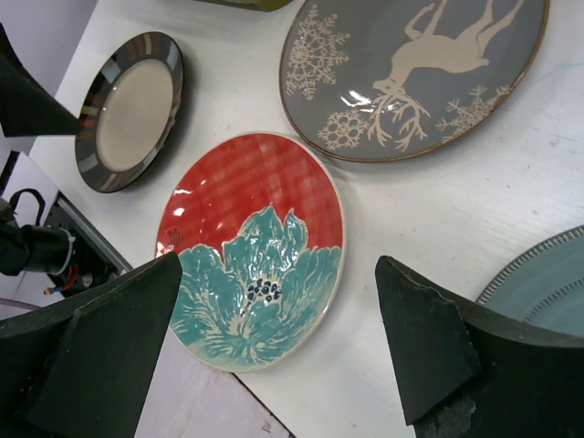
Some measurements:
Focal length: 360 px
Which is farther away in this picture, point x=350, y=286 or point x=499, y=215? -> point x=350, y=286
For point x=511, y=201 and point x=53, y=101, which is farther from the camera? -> point x=53, y=101
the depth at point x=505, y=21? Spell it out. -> twenty-five centimetres
